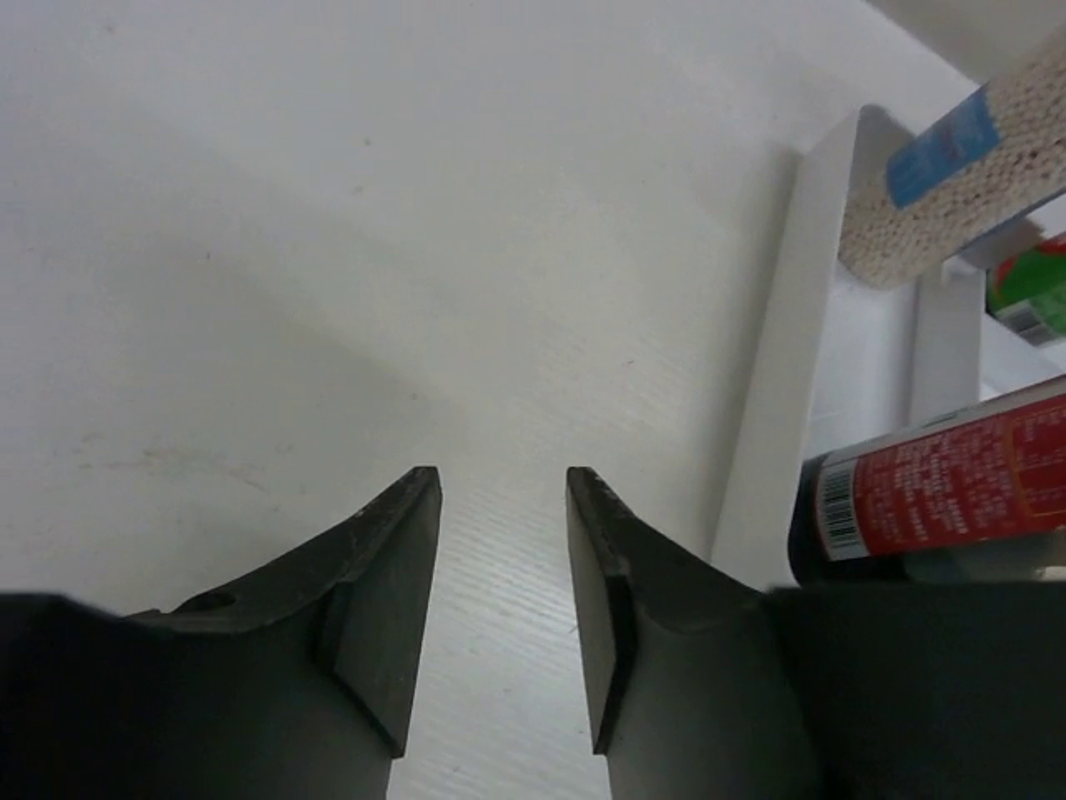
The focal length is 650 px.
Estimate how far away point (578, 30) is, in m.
0.33
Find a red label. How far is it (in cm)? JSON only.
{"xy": [983, 479], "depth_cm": 18.8}
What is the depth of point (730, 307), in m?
0.31
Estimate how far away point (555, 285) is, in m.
0.27
